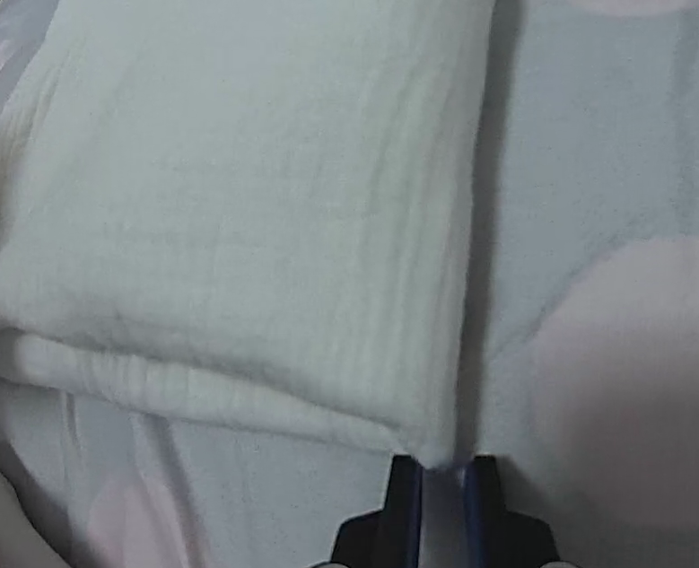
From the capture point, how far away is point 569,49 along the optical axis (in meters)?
0.150

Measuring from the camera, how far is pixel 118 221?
146mm

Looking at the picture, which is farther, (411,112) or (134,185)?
(134,185)

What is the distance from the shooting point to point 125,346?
15.3cm

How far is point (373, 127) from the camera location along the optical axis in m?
0.125

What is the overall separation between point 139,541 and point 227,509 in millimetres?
43

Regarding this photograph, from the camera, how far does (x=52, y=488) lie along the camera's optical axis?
7.58 inches

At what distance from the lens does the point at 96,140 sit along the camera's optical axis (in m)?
0.168

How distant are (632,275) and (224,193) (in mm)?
102

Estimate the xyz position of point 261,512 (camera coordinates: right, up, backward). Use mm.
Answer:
(-27, -64, -146)

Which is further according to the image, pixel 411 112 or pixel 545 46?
pixel 545 46

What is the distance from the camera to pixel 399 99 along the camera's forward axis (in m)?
0.126

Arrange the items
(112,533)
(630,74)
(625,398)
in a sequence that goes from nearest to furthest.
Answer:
(625,398)
(630,74)
(112,533)

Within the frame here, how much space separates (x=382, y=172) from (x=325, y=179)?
0.043 ft

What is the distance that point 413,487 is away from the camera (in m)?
0.102

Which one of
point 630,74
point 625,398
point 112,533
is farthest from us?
point 112,533

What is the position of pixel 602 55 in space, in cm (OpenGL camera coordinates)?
(7.3, 7.1, -14.4)

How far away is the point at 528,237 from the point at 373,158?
0.150ft

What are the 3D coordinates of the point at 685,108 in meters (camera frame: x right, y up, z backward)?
(0.091, 0.052, -0.128)

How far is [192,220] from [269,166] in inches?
0.95

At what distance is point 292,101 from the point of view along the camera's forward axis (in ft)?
0.433

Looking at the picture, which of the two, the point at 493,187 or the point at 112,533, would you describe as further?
the point at 112,533

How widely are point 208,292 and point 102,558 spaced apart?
12.0cm
